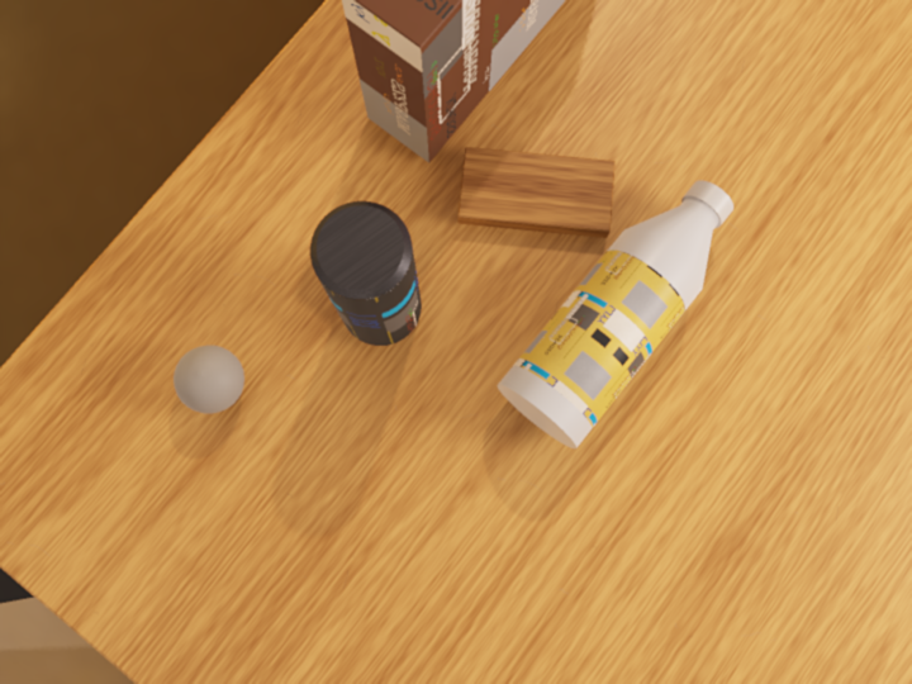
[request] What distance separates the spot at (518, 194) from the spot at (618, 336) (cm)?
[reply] 12.7
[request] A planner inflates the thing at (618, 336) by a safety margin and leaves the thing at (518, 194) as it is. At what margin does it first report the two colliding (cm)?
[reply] 1.1
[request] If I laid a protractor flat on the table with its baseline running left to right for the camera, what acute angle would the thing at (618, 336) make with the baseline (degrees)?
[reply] 51
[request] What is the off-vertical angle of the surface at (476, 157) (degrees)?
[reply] 90
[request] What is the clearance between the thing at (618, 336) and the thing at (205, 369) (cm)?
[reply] 15.9
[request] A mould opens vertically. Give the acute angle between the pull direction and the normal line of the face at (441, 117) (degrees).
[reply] 90
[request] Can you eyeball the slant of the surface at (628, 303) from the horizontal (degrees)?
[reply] 1
